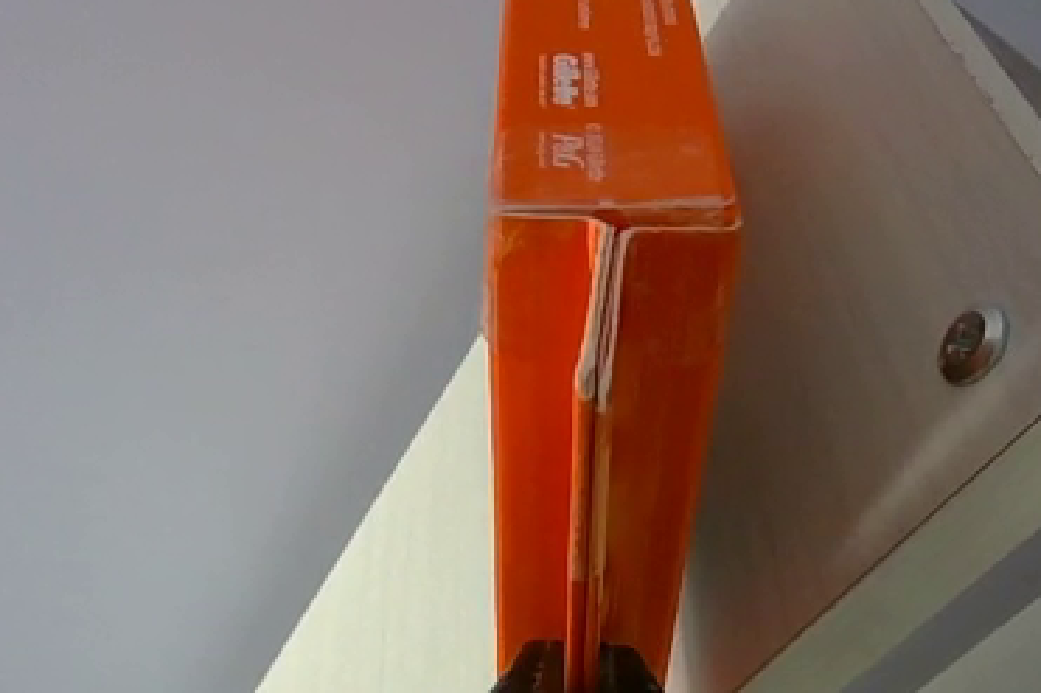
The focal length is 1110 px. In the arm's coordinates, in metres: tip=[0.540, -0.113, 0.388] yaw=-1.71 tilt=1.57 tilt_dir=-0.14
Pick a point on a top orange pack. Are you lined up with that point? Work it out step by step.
Top orange pack: at (610, 178)
Where the gripper would land if it went straight down: (561, 648)
Error right in the picture ~ 0.055 m
Error up in the picture ~ 0.020 m
Picture right, in the arm's axes = (cos(yaw), sin(yaw)) = (cos(-1.71), sin(-1.71)) = (-0.139, -0.990)
Picture up, in the arm's axes = (-sin(yaw), cos(yaw)) = (0.990, -0.139)
Move = error right * picture right + error up * picture up = 0.055 * (-0.139, -0.990) + 0.020 * (0.990, -0.139) = (0.012, -0.057) m
Goal = tip + move = (0.540, -0.113) + (0.012, -0.057) = (0.552, -0.170) m
Length of the move = sqrt(0.012**2 + (-0.057)**2) = 0.058 m
Lined up (within 0.02 m)? 0.058 >= 0.02, so no
